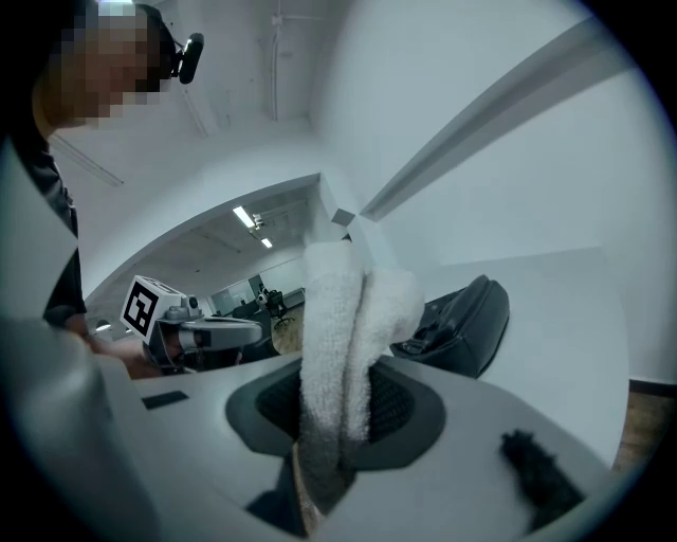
Taking 2 inches as the threshold, is the cloth at (x=340, y=308) beyond it from the camera? (yes/no) Yes.
is the spot at pixel (x=208, y=187) nearer to camera compared to the spot at pixel (x=255, y=236)
(yes/no) Yes.
Depth estimate for the spot at pixel (x=297, y=307), please. 234.2 inches.
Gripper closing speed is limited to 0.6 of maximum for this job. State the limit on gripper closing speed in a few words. 0.6 of maximum
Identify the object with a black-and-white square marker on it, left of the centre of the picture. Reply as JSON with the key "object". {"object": "handheld gripper device"}
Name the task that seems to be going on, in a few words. handling a white cloth with a gripper
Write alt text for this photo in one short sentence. A fisheye view from a gripper holding a fluffy white cloth in a white-walled room, with a person at the left.
